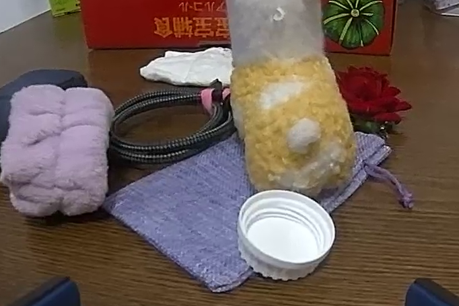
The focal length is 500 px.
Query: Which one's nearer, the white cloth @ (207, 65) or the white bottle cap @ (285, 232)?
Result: The white bottle cap.
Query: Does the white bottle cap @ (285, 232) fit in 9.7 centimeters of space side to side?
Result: Yes.
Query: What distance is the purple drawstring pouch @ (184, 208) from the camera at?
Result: 24.8 centimeters.
